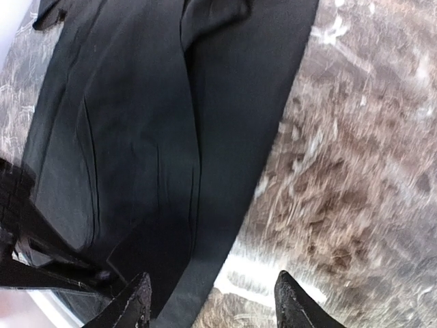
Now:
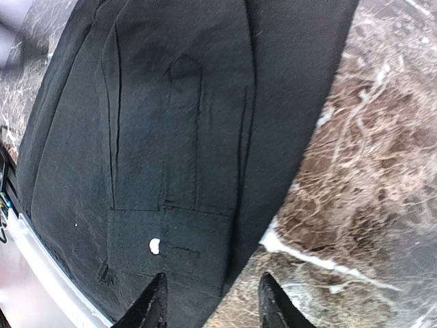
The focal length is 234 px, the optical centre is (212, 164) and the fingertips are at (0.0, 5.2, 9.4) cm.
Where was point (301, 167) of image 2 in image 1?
[241, 231]
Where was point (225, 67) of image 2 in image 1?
[177, 150]
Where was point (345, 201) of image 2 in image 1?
[279, 257]
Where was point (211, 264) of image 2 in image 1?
[182, 290]
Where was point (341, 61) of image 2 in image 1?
[276, 135]
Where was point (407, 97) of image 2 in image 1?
[338, 165]
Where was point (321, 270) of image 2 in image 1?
[264, 307]
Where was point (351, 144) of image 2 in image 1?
[282, 212]
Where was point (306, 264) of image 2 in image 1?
[251, 303]
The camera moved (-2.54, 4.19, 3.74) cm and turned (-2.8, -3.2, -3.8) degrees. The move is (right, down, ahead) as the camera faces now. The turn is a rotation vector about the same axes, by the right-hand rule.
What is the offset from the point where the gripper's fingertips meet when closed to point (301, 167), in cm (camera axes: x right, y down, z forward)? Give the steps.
Match in image 1: (241, 231)
Lens distortion: small
Without the rotation = (241, 231) rotated by (2.8, 3.2, 3.8) degrees = (250, 221)
Disparity in y = 221 - 167 = 54 px
Pixels from centre = 221 - 164 = 57 px
Depth = (focal length * move down - pixels from centre * move ahead) / disparity = (234 * 4.19 - 57 * 3.74) / 54 = (980.46 - 213.18) / 54 = 767.28 / 54 = 14.2 cm
Right of the camera ≈ 5.7 cm
Down from the camera ≈ 0.2 cm
Offset = (right, down, depth) - fingertips = (5.7, 0.2, 14.2) - (0.0, 5.2, 9.4) = (5.7, -5.0, 4.8) cm
Between the fingers? no
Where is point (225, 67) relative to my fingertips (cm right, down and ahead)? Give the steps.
Match in image 1: (177, 150)
Lens distortion: small
Without the rotation = (177, 150) rotated by (2.8, 3.2, 3.8) degrees = (192, 137)
Disparity in y = 137 - 67 = 70 px
Pixels from centre = 137 - 164 = -27 px
Depth = (focal length * move down - pixels from centre * move ahead) / disparity = (234 * 4.19 - (-27) * 3.74) / 70 = (980.46 - (-100.98)) / 70 = 1081.44 / 70 = 15.4 cm
Right of the camera ≈ 0.9 cm
Down from the camera ≈ -6.7 cm
Offset = (right, down, depth) - fingertips = (0.9, -6.7, 15.4) - (0.0, 5.2, 9.4) = (0.9, -11.9, 6.0) cm
Between the fingers? no
